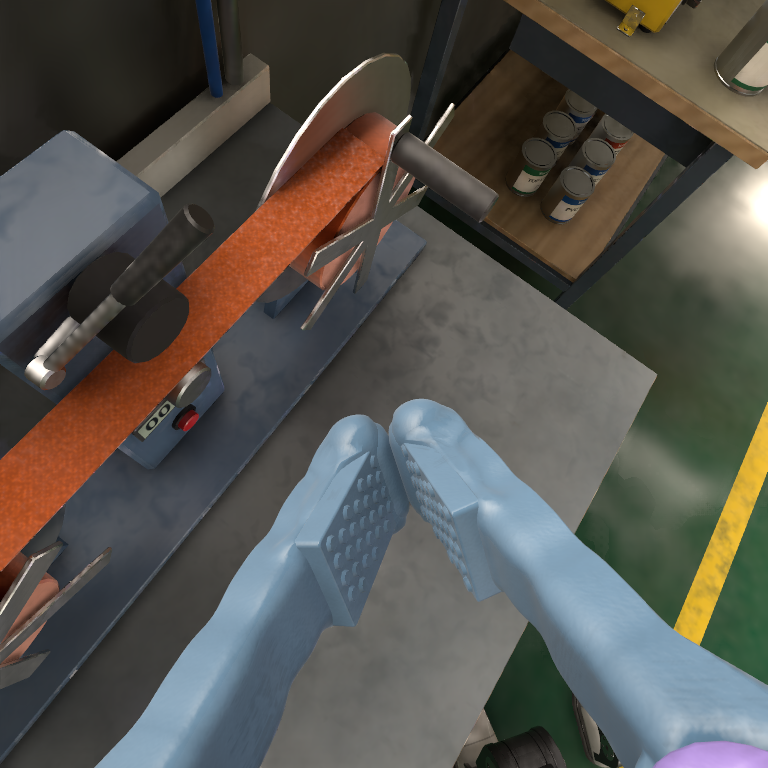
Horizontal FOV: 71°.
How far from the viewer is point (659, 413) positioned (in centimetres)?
164.4

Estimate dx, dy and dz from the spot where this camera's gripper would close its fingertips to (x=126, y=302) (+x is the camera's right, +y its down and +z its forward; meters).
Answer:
(-0.117, -0.053, 0.103)

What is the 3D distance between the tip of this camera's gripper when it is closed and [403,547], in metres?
0.502

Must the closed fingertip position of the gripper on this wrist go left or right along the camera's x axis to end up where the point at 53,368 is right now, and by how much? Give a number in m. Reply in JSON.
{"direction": "left", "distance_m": 0.166}

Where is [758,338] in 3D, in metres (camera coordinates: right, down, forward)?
(1.243, -0.151, 1.799)

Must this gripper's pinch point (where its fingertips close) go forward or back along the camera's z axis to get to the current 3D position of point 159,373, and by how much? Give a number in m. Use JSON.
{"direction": "forward", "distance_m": 0.208}

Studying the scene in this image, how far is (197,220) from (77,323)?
0.110 meters

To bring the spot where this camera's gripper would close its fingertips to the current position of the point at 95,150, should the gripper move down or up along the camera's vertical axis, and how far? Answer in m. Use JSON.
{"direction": "up", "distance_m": 0.146}

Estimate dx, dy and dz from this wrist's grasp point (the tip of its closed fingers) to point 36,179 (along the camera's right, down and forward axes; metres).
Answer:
(-0.186, -0.125, 0.150)

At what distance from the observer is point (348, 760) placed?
21.03 inches

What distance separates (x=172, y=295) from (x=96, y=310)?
0.037m

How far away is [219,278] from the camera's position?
370 mm

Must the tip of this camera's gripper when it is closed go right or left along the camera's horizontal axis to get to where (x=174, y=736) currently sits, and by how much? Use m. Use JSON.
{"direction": "left", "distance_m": 0.031}

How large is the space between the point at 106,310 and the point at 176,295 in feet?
0.125

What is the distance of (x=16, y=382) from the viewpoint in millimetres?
595

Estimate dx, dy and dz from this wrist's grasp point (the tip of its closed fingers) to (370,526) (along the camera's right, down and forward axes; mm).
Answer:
(-7, 13, -20)

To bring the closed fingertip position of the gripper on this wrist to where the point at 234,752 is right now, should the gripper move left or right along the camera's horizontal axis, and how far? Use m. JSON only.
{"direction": "left", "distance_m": 0.025}

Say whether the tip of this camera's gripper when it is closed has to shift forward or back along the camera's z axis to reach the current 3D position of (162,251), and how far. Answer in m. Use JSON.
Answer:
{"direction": "forward", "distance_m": 0.085}

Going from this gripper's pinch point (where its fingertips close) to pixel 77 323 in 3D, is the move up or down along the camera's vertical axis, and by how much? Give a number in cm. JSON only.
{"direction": "up", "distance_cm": 4.8}

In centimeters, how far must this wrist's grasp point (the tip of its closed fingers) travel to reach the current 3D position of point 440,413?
2.1
